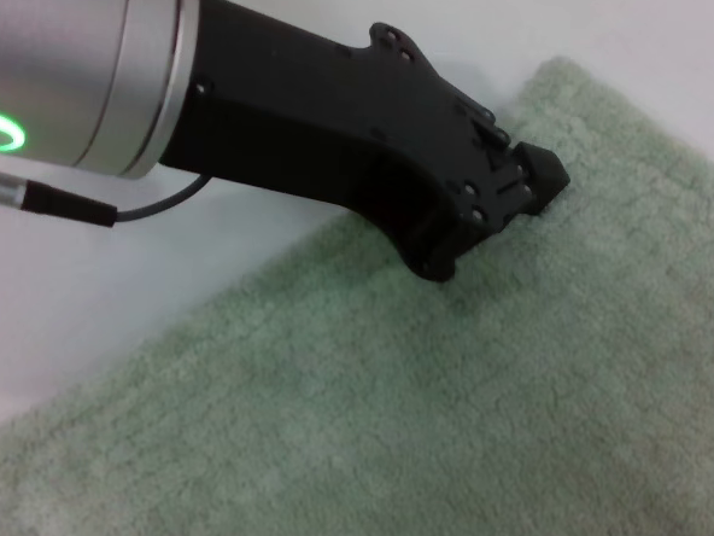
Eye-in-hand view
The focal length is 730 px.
In this image, which is closer: the point at [133, 531] or the point at [337, 16]? Answer: point at [133, 531]
What's the depth to the cloth seen at [455, 430], in centimetres? Leave out the unit. Answer: 21.5
Please compare the point at [282, 79] and the point at [322, 403] and say which is nearer to the camera. Answer: point at [282, 79]
